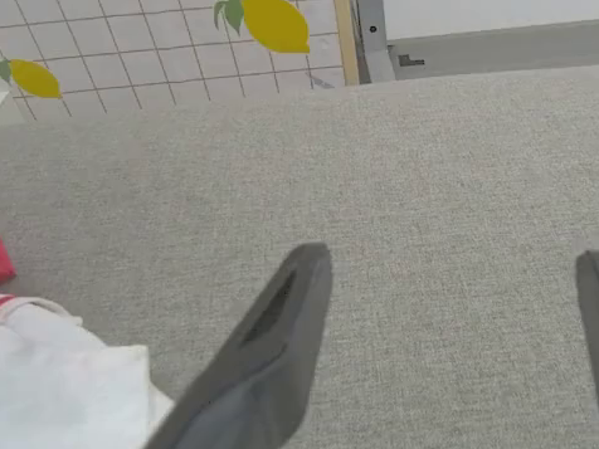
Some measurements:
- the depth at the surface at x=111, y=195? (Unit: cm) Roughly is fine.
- 32 centimeters
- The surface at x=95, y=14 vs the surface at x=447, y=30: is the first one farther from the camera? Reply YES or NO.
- NO
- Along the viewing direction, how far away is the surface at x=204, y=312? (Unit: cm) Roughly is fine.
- 25 centimeters
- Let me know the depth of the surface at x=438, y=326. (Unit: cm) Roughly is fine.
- 22 centimeters
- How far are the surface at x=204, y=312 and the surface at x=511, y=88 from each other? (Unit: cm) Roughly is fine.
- 23 centimeters
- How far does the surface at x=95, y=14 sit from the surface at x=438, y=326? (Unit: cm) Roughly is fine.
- 76 centimeters
